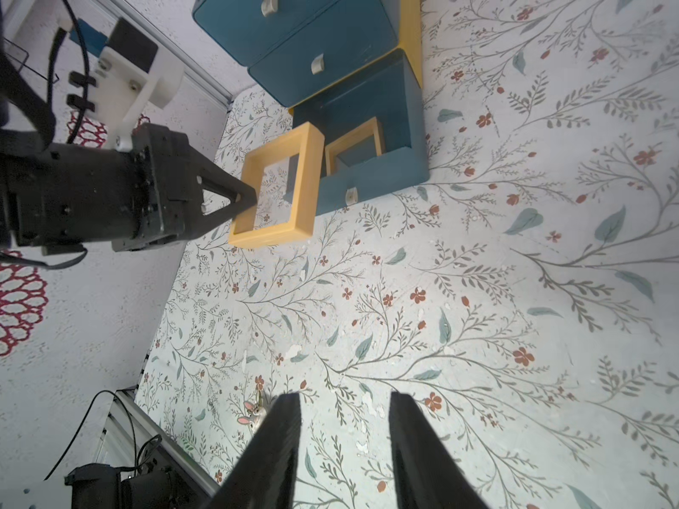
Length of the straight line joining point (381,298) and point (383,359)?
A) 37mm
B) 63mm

B)

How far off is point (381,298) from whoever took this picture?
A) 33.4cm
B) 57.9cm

A)

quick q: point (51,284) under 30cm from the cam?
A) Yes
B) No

B)

